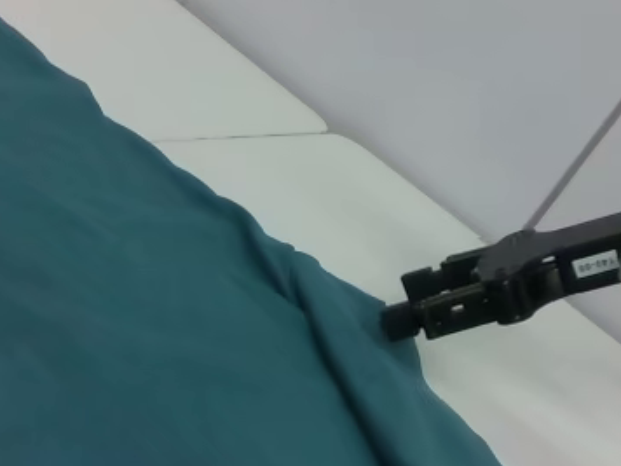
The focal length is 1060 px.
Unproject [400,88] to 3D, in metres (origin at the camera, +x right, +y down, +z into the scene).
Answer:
(0.076, -0.123, 0.916)

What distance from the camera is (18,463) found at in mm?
357

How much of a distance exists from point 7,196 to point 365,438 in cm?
20.8

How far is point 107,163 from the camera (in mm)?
604

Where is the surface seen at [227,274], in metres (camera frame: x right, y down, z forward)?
(-0.044, 0.022, 0.569)

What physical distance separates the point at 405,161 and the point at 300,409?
0.46 metres

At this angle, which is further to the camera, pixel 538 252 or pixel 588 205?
pixel 588 205

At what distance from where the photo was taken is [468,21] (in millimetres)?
881

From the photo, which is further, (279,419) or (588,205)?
(588,205)

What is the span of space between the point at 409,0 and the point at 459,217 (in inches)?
7.29

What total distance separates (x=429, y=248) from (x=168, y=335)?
0.35 meters

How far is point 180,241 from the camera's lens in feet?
1.87

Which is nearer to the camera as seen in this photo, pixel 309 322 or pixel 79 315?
pixel 79 315

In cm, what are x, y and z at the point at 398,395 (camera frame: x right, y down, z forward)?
(4.4, 8.2, 53.7)

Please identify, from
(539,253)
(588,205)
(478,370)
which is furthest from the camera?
(588,205)

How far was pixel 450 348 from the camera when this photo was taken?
25.93 inches

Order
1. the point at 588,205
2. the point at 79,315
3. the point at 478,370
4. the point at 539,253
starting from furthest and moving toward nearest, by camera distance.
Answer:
the point at 588,205 → the point at 478,370 → the point at 539,253 → the point at 79,315

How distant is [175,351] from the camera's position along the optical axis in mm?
473

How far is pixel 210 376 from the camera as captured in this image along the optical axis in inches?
18.61

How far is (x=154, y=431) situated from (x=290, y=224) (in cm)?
29.4

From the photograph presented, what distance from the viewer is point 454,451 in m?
0.52

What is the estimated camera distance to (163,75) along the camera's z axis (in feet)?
2.64

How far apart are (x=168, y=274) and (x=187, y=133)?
0.21m
